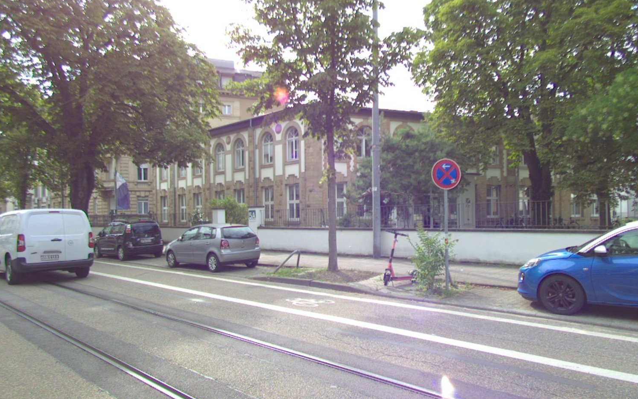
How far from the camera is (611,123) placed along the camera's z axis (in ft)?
48.0

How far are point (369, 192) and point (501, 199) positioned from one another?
16.1m

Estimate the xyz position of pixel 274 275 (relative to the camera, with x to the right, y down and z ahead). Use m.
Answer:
(-1.22, 2.03, 11.74)

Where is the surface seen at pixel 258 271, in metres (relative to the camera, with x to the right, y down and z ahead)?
(-1.84, 2.15, 13.03)

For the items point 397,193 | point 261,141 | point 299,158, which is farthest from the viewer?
point 261,141

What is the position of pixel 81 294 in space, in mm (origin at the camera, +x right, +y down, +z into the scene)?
(-5048, 1958, 9139)

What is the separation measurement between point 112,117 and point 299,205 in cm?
1109

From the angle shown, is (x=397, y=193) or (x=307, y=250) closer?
(x=307, y=250)

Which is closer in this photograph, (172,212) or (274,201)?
(274,201)

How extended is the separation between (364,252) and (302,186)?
1160 cm

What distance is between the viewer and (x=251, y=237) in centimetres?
1358

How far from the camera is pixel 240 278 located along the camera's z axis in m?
11.9

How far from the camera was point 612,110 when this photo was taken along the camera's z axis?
1481 cm

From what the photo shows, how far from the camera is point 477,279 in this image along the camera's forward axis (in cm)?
963

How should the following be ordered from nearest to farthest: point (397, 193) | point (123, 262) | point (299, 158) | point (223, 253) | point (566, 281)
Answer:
point (566, 281) → point (223, 253) → point (123, 262) → point (397, 193) → point (299, 158)

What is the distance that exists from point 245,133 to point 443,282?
23.6 metres

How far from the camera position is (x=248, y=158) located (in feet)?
97.5

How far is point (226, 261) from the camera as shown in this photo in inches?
503

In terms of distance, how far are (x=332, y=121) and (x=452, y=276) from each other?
472cm

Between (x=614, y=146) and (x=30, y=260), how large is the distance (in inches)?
860

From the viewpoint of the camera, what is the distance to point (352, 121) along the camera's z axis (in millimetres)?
10659

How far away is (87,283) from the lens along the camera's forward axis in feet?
35.4

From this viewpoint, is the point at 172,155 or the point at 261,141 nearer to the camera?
the point at 172,155
